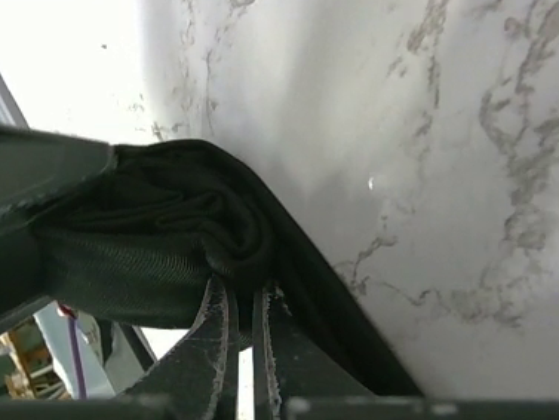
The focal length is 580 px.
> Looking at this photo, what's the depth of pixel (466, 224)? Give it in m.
0.094 m.
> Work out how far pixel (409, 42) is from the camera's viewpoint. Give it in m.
0.091 m.
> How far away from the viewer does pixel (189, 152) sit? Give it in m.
0.155 m.
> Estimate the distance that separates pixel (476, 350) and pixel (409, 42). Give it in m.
0.054 m.
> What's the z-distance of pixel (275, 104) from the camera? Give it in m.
0.129 m.
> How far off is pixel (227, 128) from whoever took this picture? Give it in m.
0.152 m.
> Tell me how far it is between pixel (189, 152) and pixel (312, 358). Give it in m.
0.079 m.
